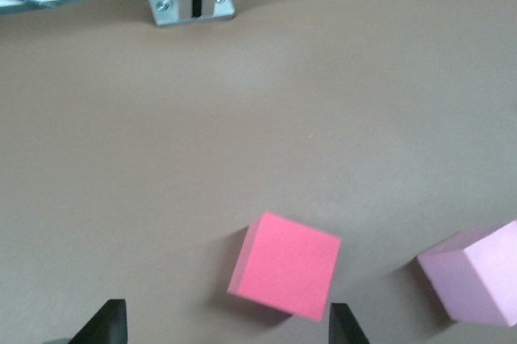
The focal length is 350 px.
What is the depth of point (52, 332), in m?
0.253
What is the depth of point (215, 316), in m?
0.275
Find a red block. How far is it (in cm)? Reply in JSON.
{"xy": [285, 266], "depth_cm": 23.6}
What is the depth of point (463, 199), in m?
0.340
